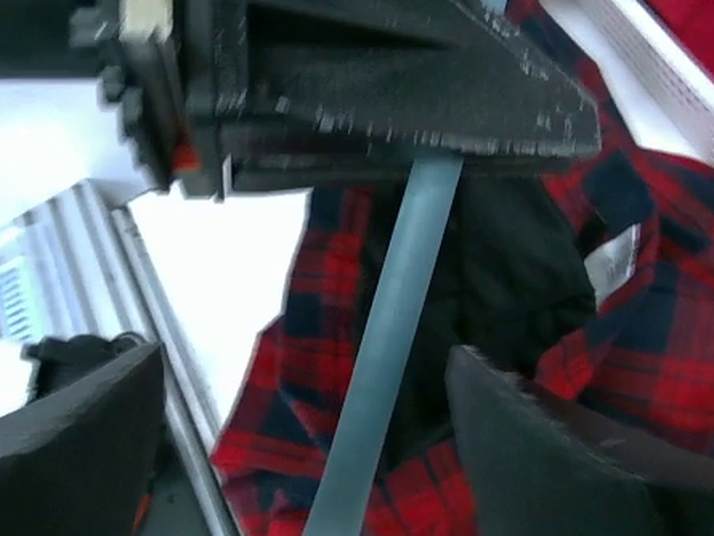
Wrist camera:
Are the camera and the spot at (442, 199) separated by more than 30 cm? True or false?
Answer: false
How far away does the spot at (150, 284) sit from the point where this was shot?
Answer: 56.3 cm
How far is the spot at (422, 18) from me, looking through this camera?
Answer: 13.1 cm
How far into the scene is the spot at (239, 296), counting from the camera?
Answer: 53.5 cm
Can you tell how far the spot at (228, 76) is from the camera?
Answer: 11.2 cm
which of the spot at (681, 324) and the spot at (251, 151) does the camera see from farther away
Answer: the spot at (681, 324)
